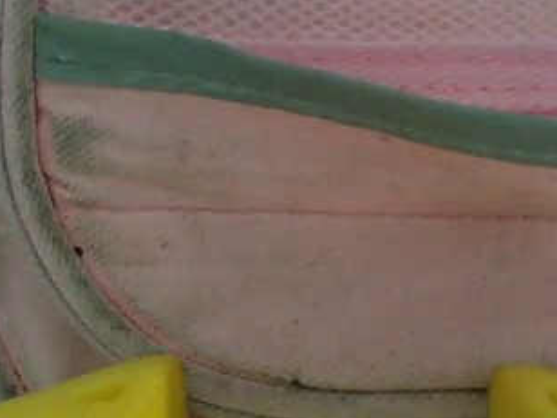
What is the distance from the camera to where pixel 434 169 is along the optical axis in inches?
3.88

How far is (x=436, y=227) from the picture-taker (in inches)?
4.02

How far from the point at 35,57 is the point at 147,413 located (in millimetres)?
50

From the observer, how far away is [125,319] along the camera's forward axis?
0.101m

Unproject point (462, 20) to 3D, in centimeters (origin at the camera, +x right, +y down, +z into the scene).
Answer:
(2.5, -2.6, 9.4)

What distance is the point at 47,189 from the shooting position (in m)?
0.102

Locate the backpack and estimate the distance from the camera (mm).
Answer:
(487,274), 99 mm

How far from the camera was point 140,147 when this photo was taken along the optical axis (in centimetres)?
10.0

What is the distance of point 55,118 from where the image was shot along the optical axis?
99 mm

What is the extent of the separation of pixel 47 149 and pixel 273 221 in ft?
0.108

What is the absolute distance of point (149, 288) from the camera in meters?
0.102

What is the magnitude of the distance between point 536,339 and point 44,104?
74mm

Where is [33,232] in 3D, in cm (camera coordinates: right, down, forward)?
(-3.4, 0.3, 10.1)

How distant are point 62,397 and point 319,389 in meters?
0.033

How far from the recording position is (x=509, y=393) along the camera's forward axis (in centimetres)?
8.4
